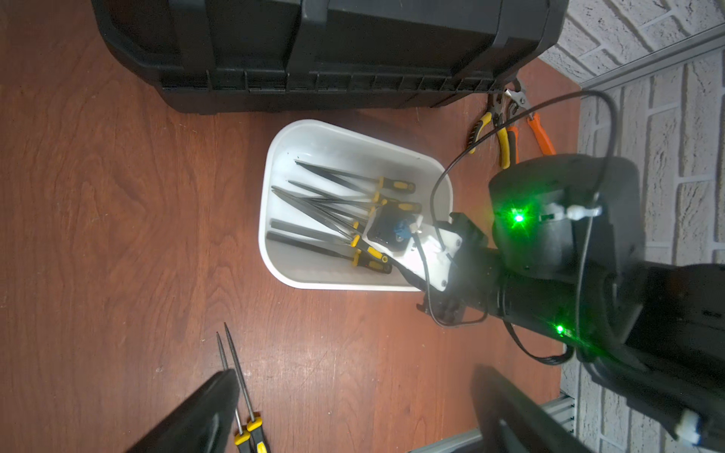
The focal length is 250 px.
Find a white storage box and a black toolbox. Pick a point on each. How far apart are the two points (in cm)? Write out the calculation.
White storage box: at (315, 142), depth ≈ 30.5 cm
Black toolbox: at (225, 55), depth ≈ 18.2 cm
Offset in the image plane ≈ 4.8 cm
Depth offset = 30.5 - 18.2 = 12.3 cm
Straight-line distance = √(offset in the image plane² + depth offset²) = √(4.8² + 12.3²) = 13.2 cm
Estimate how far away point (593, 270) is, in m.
0.156
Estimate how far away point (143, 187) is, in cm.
25.6
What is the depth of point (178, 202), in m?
0.270
